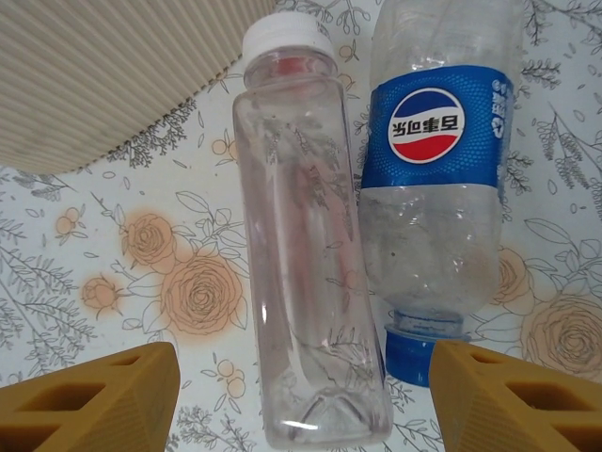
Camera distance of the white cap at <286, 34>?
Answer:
14.4 centimetres
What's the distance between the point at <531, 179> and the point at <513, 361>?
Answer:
12.4 centimetres
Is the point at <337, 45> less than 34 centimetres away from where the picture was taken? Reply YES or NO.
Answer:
YES
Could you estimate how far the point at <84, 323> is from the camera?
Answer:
19.5 centimetres
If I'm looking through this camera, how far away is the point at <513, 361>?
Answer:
7.8 centimetres
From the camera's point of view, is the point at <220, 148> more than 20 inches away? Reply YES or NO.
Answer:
NO
